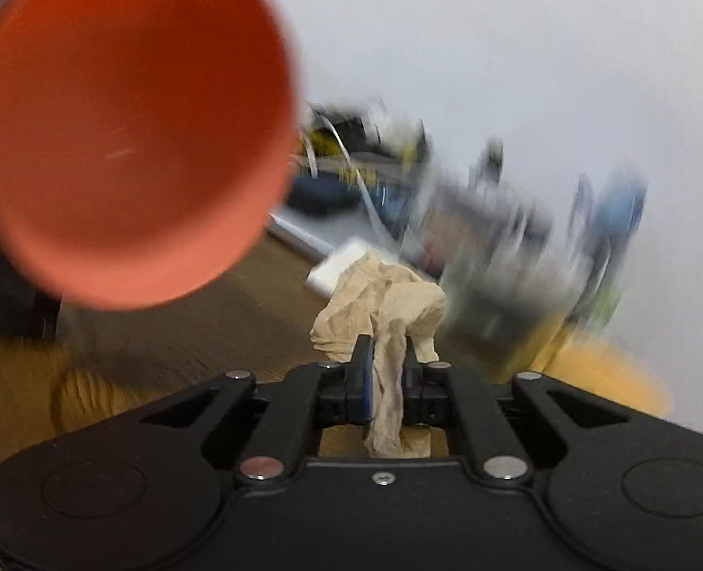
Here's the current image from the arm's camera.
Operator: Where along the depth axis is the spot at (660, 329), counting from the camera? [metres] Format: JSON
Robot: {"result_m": 0.486}
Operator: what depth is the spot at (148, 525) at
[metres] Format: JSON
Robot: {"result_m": 0.045}
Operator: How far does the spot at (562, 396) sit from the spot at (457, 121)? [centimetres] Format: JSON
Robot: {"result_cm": 56.8}
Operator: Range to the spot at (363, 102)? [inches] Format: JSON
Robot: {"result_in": 24.4}
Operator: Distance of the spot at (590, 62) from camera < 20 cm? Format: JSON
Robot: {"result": false}
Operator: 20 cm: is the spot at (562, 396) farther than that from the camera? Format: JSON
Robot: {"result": false}
